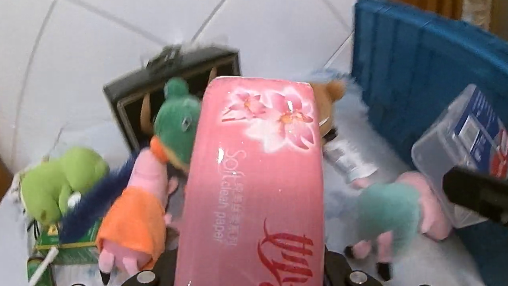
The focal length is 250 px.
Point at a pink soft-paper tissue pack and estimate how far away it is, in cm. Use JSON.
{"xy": [249, 273], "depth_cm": 7.1}
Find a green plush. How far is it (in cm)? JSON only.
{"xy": [178, 115], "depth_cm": 30.6}
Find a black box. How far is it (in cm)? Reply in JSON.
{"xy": [198, 67], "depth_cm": 43.1}
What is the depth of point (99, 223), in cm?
32.2
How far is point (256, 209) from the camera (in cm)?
7.9
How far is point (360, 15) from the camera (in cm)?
37.3
